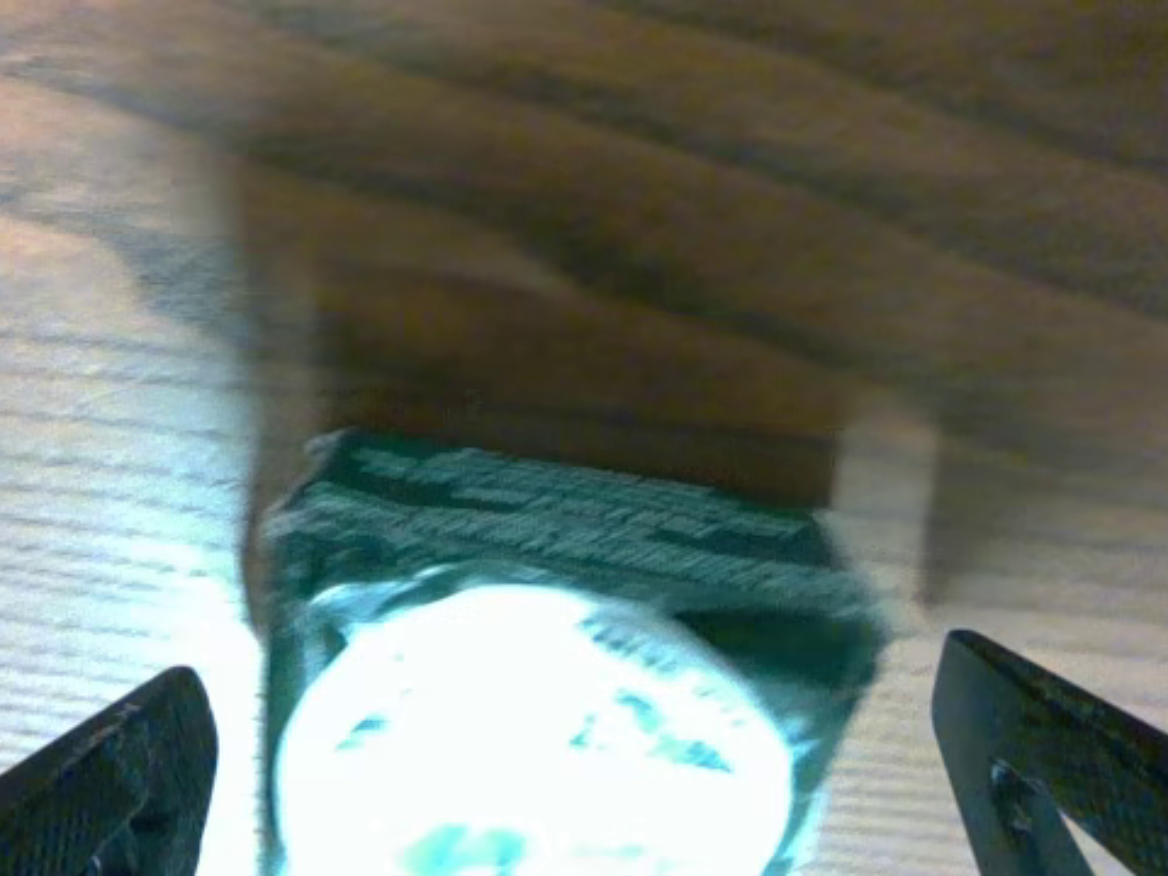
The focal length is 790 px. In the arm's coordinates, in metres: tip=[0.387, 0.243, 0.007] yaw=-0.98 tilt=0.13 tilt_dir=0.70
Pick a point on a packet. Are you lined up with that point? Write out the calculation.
Packet: pixel (577, 641)
Where the gripper would land: (550, 724)
Offset right in the image: about 0.003 m
Offset up in the image: about 0.020 m
Image right, in the arm's axes = (cos(yaw), sin(yaw)) = (cos(-0.98), sin(-0.98)) = (0.557, -0.830)
Image up, in the arm's axes = (-sin(yaw), cos(yaw)) = (0.830, 0.557)
Move = offset right * image right + offset up * image up = 0.003 * (0.557, -0.830) + 0.020 * (0.830, 0.557) = (0.018, 0.009) m
New position = tip + move = (0.387, 0.243) + (0.018, 0.009) = (0.405, 0.252) m
Distance to move = sqrt(0.018^2 + 0.009^2) = 0.02012 m
Lined up (within 0.02 m)? 0.02012 >= 0.02, so no
